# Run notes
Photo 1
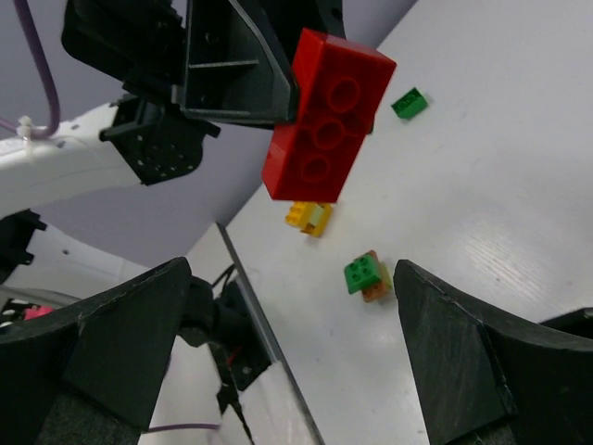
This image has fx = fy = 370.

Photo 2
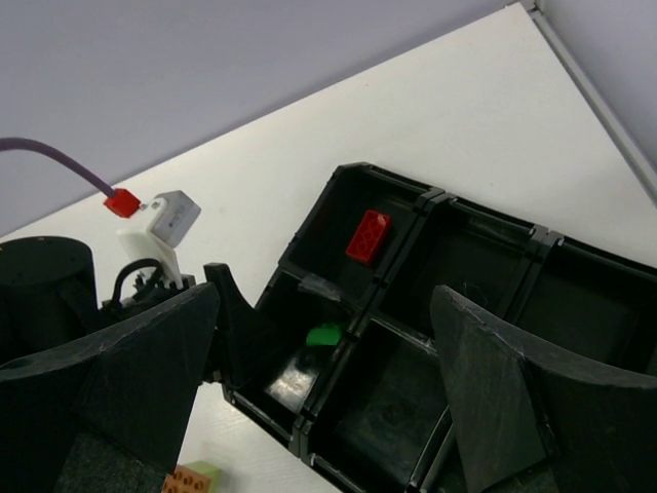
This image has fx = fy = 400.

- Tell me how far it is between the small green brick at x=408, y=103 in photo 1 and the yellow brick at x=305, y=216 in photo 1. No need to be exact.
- 24cm
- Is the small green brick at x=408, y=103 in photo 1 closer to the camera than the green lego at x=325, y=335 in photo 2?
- no
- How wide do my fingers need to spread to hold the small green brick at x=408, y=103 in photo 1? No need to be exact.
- 5cm
